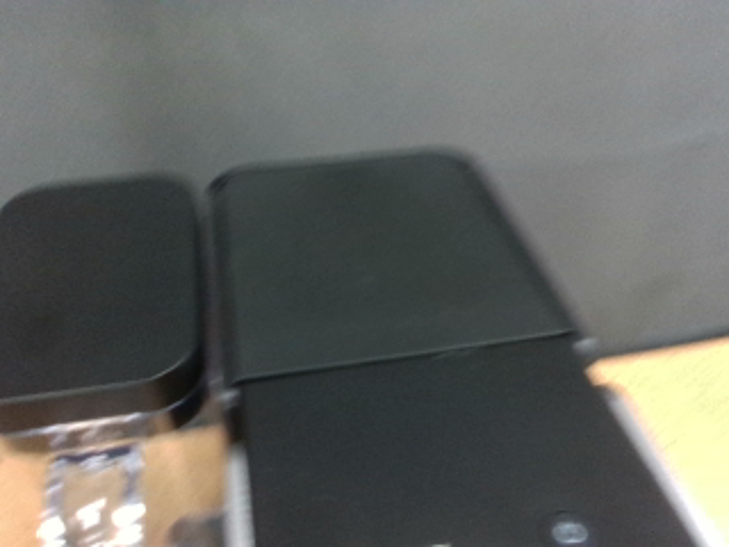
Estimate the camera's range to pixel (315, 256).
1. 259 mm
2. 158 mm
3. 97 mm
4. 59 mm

1.

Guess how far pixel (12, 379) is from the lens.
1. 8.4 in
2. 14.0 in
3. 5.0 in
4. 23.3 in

1.

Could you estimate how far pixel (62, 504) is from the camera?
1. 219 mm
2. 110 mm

1.

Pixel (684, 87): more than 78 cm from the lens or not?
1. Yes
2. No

2.

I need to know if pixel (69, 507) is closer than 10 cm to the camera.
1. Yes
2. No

2.

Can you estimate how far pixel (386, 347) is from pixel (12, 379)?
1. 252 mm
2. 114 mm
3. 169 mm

2.

